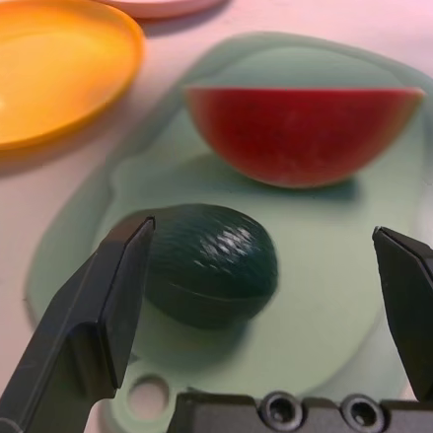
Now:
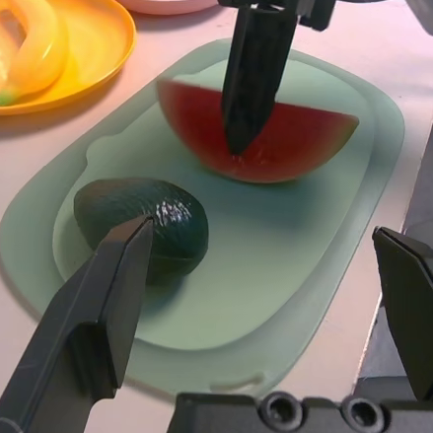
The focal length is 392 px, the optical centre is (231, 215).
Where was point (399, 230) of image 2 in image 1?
out of view
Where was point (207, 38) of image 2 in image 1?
[219, 36]
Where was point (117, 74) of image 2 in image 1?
[130, 87]
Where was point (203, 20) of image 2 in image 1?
[211, 17]
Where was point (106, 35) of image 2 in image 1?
[109, 46]
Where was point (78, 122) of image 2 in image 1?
[95, 146]
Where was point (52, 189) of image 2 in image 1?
[79, 226]
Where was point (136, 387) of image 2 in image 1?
out of view
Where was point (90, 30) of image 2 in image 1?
[91, 43]
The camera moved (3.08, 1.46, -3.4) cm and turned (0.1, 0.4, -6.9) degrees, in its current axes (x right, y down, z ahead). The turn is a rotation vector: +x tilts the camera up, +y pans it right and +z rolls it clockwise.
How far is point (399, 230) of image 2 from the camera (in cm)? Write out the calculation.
Same point in image 1: out of view, so can't triangulate
Depth by eye ≈ 27.9 cm
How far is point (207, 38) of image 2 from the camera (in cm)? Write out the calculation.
Same point in image 1: (219, 36)
Lens distortion: small
Corrected for the turn = (219, 36) rotated by (-0.1, -0.4, 6.9) degrees = (238, 37)
Disparity in x = 238 − 207 = 31 px
Pixels from centre = 238 − 231 = 7 px
Depth = (focal length × move right − pixels from centre × move ahead) / disparity = (392 × 3.08 − 7 × (-3.4)) / 31 = (1207.36 − (-23.8)) / 31 = 1231.16 / 31 = 39.7 cm
